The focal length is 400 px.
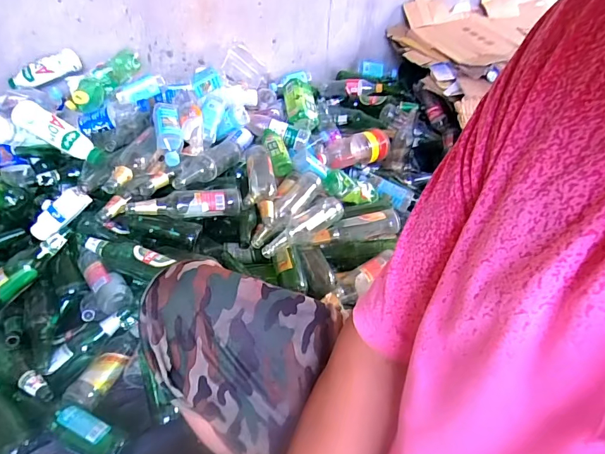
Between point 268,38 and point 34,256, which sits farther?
point 268,38

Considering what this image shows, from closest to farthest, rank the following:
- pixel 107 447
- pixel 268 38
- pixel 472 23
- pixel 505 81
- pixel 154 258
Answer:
pixel 505 81 → pixel 107 447 → pixel 154 258 → pixel 268 38 → pixel 472 23

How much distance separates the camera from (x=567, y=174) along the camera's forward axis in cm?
19.7

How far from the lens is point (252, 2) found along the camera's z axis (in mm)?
1302

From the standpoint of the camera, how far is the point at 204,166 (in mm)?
967

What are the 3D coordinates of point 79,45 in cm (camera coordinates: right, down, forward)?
(-65.2, -53.1, 116.5)

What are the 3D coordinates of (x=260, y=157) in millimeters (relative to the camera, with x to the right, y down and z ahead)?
(-114, -187, 1071)

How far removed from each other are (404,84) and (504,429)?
1.486 meters

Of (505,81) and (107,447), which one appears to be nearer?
(505,81)

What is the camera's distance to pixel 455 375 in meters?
0.243

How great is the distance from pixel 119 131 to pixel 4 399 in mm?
620

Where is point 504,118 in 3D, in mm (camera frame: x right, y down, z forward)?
(122, -66, 241)

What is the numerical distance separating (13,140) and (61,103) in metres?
0.213

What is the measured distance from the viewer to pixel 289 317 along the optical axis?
45.2cm

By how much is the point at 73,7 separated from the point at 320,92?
807 millimetres

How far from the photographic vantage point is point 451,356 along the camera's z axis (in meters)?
0.246

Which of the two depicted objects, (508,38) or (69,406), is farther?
(508,38)

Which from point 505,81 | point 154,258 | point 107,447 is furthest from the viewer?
point 154,258

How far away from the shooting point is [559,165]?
0.201 metres

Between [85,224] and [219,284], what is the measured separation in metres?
0.635

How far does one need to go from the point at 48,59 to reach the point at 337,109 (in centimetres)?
87.3

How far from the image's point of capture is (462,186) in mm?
271

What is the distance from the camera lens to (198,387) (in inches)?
17.28
